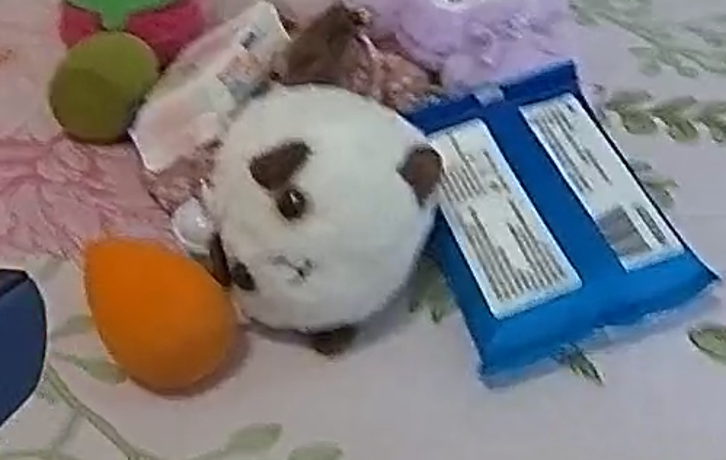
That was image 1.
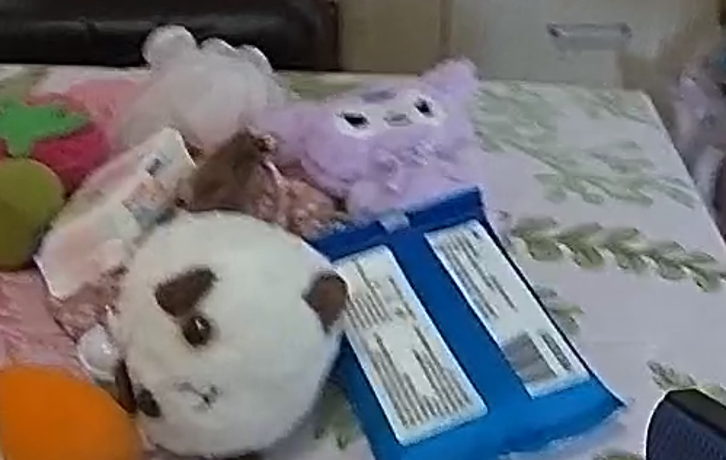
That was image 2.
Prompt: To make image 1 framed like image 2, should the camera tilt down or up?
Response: up

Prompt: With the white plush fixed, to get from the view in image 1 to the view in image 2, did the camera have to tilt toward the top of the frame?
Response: yes

